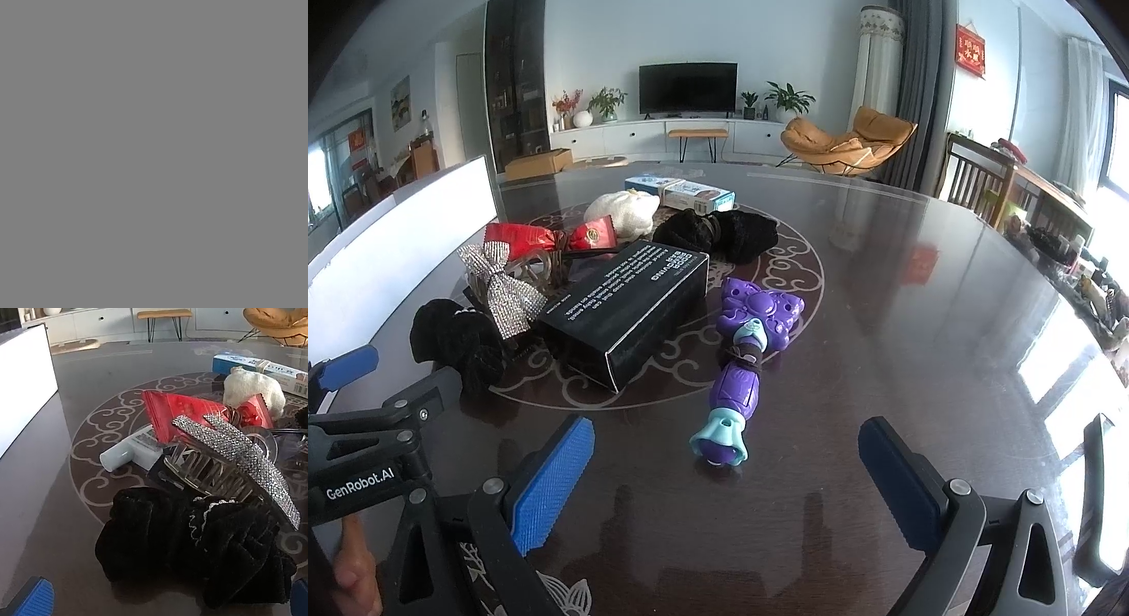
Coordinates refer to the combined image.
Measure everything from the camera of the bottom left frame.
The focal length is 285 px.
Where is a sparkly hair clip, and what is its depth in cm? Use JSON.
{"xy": [236, 459], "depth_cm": 14.4}
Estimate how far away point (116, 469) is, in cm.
22.2
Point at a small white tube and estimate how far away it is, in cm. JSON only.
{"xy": [125, 453], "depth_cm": 21.6}
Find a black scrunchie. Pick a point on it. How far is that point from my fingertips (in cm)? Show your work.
Where the fingertips would meet: pixel (168, 572), depth ≈ 13.1 cm
Black scrunchie: pixel (194, 541), depth ≈ 13.4 cm
Forward = object depth - fingertip depth = 13.4 - 13.1 = 0.3 cm
Right of the fingertips ≈ 1.2 cm
Down from the fingertips ≈ -1.4 cm
Straight-line distance = √(forward² + right² + down²) = √(0.3² + 1.2² + (-1.4)²) = 1.9 cm
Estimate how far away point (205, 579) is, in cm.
15.1
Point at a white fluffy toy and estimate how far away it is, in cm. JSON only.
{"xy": [257, 387], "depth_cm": 24.6}
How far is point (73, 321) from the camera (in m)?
2.387
